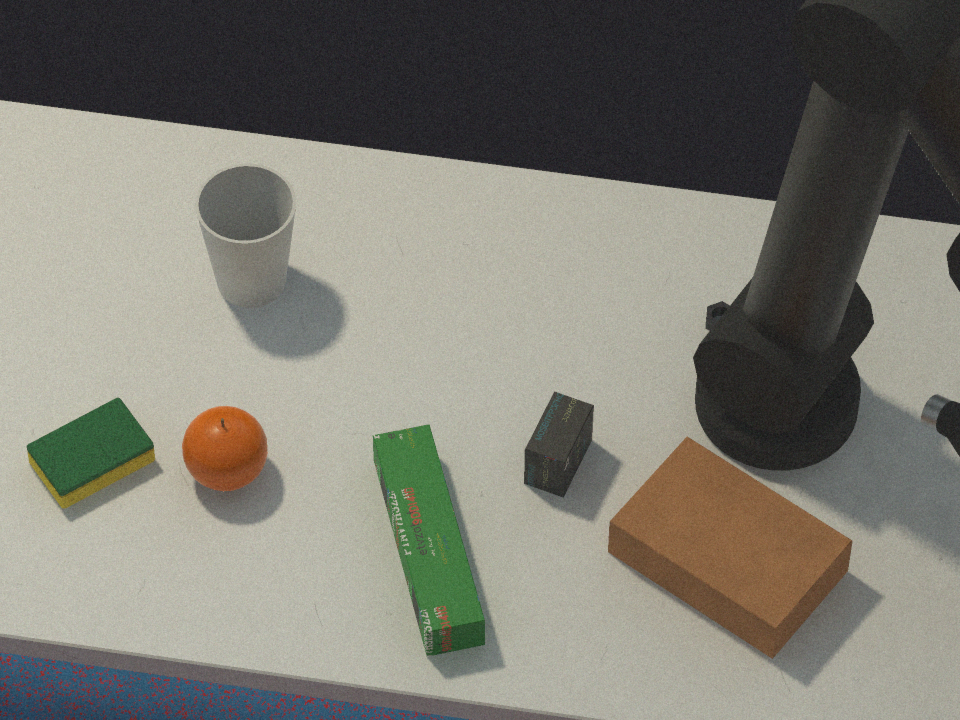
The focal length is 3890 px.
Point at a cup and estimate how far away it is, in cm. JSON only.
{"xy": [247, 231], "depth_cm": 349.3}
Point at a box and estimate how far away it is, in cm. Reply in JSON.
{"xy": [558, 444], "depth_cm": 333.2}
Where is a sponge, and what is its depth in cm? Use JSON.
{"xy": [91, 452], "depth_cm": 335.9}
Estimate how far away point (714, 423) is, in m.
3.372
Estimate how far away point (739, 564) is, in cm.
326.8
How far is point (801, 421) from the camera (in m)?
3.370
